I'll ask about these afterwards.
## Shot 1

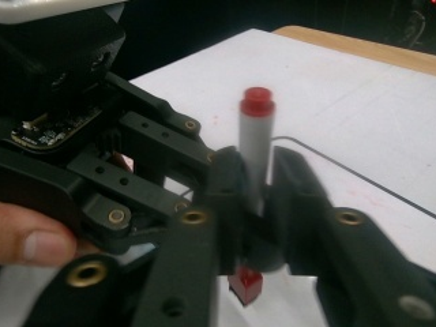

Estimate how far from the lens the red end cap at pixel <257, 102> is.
0.085 metres

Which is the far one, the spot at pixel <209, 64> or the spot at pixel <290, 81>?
The spot at pixel <209, 64>

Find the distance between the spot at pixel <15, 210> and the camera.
0.113 metres

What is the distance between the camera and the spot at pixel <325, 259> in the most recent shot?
0.069 metres

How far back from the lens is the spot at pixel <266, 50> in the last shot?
0.467 metres

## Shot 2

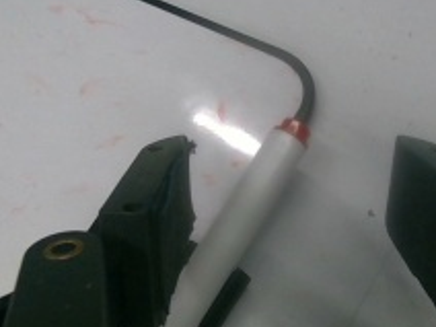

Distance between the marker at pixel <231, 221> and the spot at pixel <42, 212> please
0.057 metres

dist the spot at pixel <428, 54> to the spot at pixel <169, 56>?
0.084 metres

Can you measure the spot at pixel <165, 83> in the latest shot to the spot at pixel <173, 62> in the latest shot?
0.009 metres

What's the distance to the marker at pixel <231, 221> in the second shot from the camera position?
0.110 metres

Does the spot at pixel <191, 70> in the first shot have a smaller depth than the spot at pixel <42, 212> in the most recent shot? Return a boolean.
False

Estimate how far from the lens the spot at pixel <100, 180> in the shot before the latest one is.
0.111 metres

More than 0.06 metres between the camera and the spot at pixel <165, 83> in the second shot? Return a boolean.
True

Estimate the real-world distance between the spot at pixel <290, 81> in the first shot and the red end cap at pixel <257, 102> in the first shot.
0.323 metres

